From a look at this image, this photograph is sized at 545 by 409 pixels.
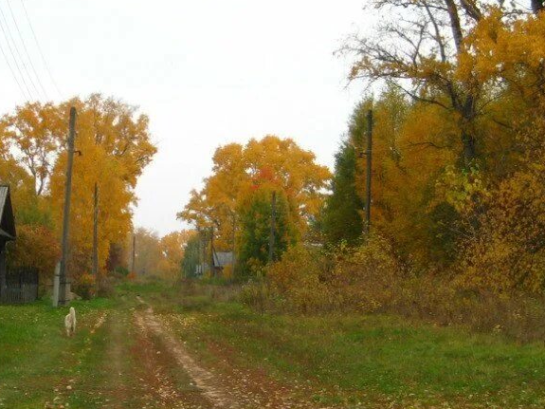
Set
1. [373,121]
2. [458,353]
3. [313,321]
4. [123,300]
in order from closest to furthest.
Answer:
[458,353], [313,321], [373,121], [123,300]

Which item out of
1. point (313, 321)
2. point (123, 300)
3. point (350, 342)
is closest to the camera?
point (350, 342)

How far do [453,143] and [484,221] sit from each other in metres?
7.09

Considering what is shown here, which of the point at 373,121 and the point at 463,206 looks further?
the point at 373,121

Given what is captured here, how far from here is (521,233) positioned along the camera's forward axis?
93.7ft

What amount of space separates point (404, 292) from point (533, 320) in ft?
28.6

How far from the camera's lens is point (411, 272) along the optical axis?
3646 centimetres

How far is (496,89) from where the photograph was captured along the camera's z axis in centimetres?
3646

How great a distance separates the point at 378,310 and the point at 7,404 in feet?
61.7

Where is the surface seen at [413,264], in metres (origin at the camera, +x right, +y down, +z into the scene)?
(5.74, 2.46, 43.08)

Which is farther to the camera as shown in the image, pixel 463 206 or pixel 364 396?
pixel 463 206

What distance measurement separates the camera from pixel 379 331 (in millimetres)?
27612

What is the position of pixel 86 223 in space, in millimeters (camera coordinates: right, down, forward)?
(-11605, 1180, 63980)

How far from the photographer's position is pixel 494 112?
3546 centimetres

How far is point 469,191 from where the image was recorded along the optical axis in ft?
99.7

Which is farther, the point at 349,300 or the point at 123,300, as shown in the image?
the point at 123,300

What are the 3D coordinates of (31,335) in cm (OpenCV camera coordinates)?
(-727, 396, 3069)

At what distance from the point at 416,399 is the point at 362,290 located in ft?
55.8

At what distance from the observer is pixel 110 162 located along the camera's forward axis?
220 ft

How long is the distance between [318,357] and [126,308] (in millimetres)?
31561

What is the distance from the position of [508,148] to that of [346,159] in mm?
22518

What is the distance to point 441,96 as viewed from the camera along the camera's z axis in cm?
3591

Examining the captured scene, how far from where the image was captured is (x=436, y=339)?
24257mm
